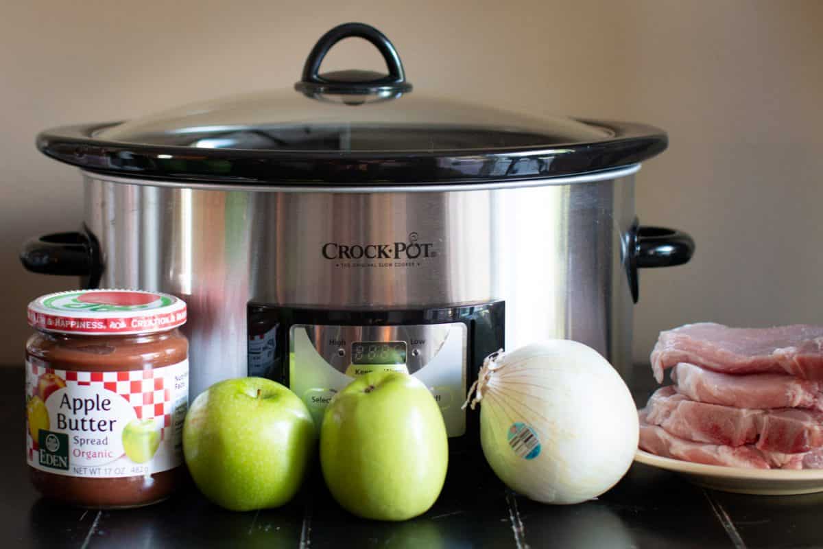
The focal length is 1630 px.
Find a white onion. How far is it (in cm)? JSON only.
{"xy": [555, 421], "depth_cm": 92.5}
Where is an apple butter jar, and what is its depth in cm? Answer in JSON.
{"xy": [106, 396], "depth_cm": 92.1}
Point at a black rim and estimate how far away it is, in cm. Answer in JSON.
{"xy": [353, 165], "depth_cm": 93.5}
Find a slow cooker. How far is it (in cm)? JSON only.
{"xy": [362, 230], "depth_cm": 95.9}
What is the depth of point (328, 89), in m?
1.089
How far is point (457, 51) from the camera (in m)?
1.279
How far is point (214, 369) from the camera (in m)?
0.992
